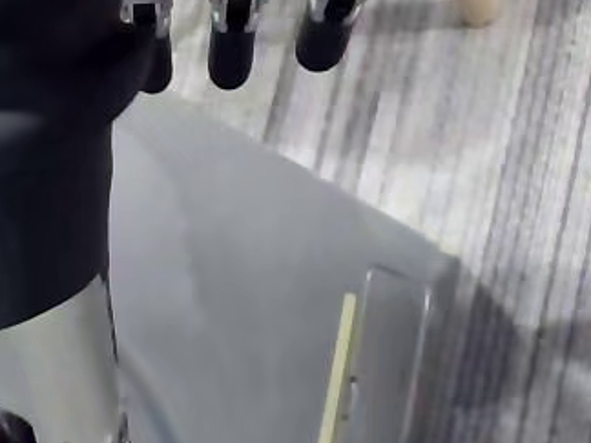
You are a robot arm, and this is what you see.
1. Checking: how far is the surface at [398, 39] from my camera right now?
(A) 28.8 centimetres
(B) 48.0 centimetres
(B) 48.0 centimetres
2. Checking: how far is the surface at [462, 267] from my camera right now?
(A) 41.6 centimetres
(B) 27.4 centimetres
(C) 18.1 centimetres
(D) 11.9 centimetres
(A) 41.6 centimetres
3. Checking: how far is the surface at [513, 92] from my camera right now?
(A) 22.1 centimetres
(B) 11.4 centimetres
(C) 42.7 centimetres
(C) 42.7 centimetres
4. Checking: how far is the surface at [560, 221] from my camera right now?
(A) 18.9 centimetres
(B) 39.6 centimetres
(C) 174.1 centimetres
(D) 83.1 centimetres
(B) 39.6 centimetres
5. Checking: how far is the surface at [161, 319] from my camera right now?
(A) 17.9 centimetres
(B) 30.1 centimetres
(A) 17.9 centimetres
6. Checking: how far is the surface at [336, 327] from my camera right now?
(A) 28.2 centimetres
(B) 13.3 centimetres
(A) 28.2 centimetres
